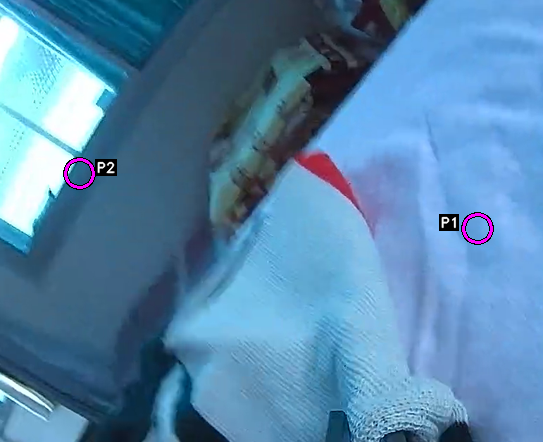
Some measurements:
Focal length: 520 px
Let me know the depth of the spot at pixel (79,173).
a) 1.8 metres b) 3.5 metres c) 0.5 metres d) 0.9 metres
a) 1.8 metres
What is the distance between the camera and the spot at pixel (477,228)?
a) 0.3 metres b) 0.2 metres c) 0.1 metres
b) 0.2 metres
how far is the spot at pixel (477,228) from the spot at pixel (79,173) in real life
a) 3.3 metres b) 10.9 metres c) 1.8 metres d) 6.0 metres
c) 1.8 metres
